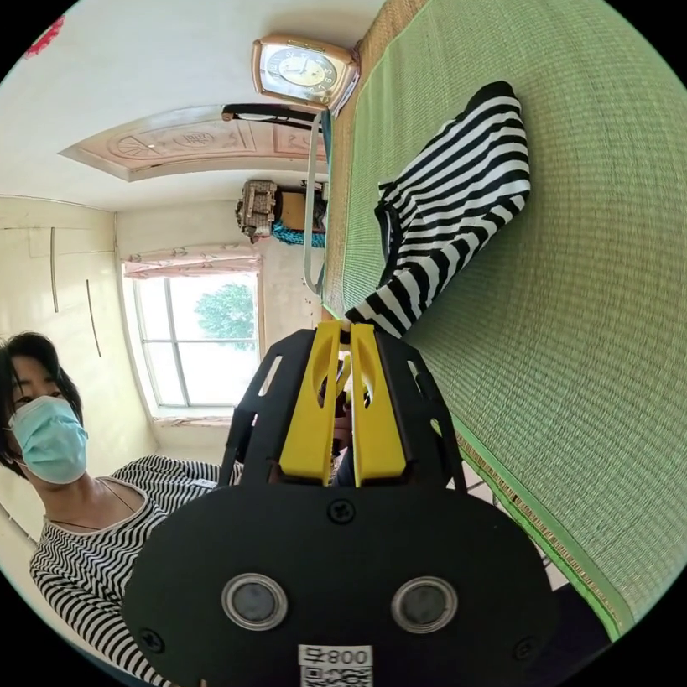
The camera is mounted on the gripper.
Is the distance from the camera to pixel (195, 259) greater than the distance to pixel (222, 314)? Reply YES or NO. -> NO.
Need to know the nearer one: pixel (457, 408) or pixel (497, 285). -> Pixel (497, 285).
Work out how far pixel (273, 210) is from the camera's viewpoint. -> 1.92 m.
